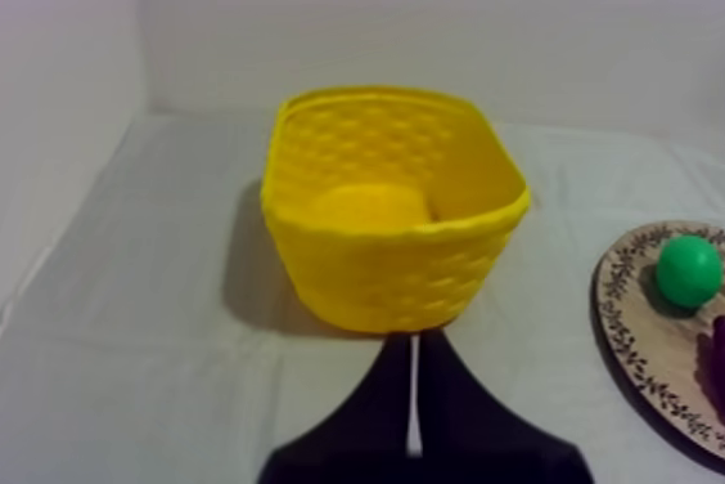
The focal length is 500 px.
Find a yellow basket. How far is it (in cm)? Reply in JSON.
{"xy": [395, 191], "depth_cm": 52.9}
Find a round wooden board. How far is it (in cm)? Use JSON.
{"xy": [658, 335], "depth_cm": 39.1}
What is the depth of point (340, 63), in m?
0.642
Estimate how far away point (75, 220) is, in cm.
46.4
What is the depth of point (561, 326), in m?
0.401
